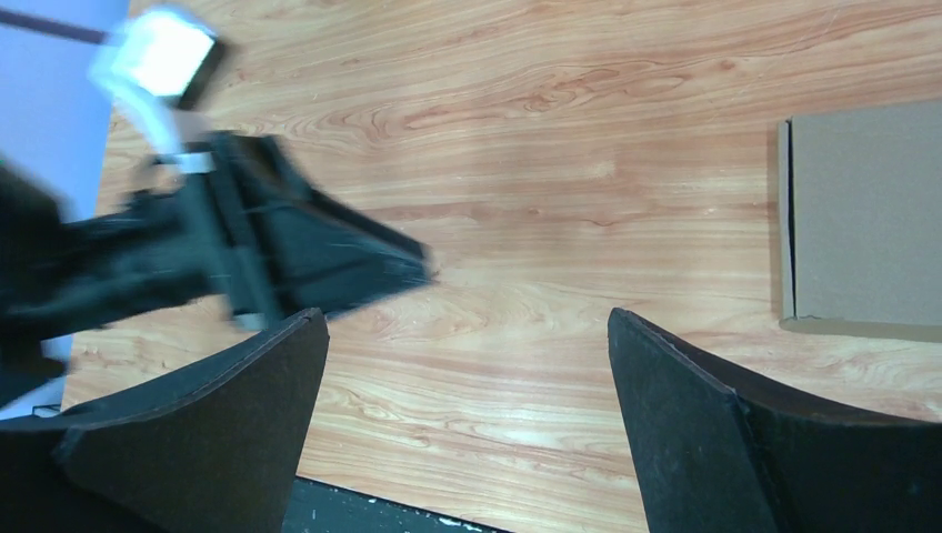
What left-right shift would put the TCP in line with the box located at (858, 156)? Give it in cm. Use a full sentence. Laterally, the box located at (858, 156) lies away from the gripper tips by 24.8 cm right.
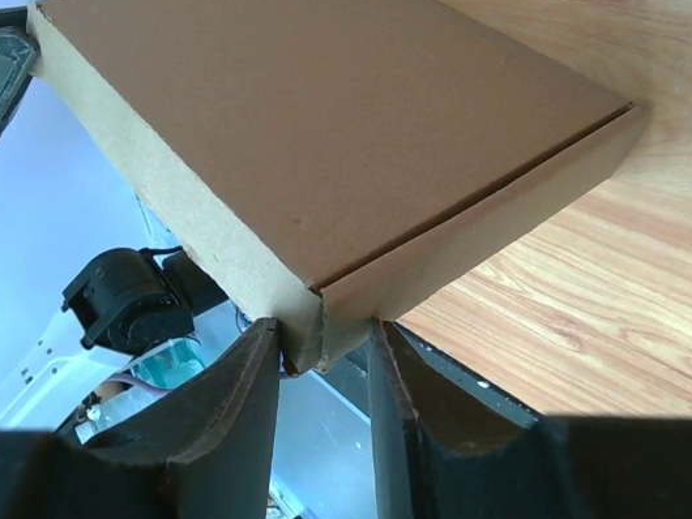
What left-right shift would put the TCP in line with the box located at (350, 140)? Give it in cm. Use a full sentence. Laterally, the box located at (350, 140) lies away from the gripper tips by 1.4 cm right.
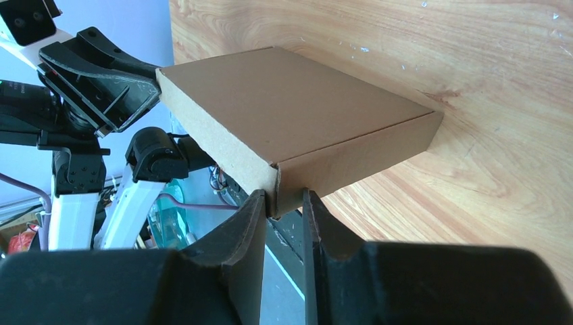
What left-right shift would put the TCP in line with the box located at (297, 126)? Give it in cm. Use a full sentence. Laterally, the box located at (297, 126) lies away from the gripper tips by 1.4 cm right.
